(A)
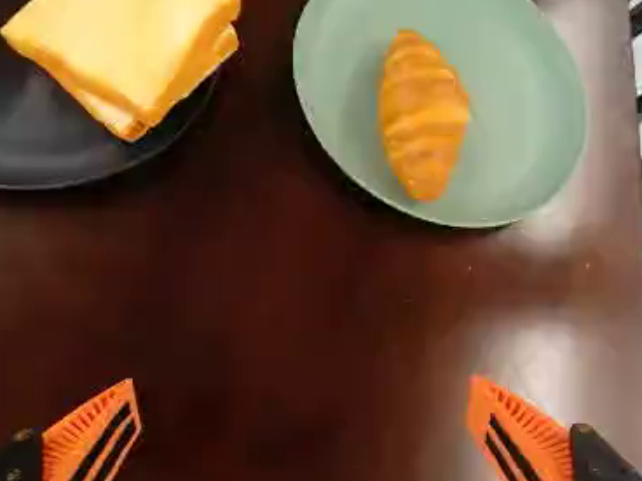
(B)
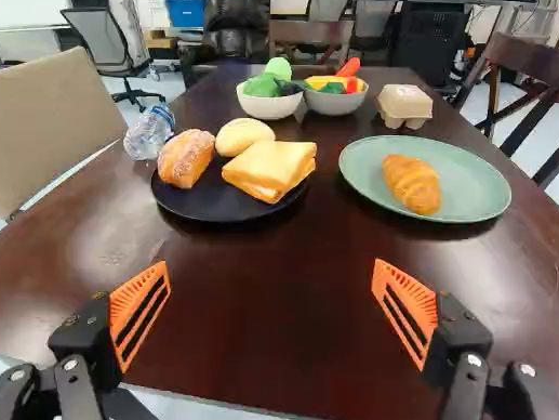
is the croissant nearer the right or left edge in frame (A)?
right
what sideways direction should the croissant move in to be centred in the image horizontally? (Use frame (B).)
left
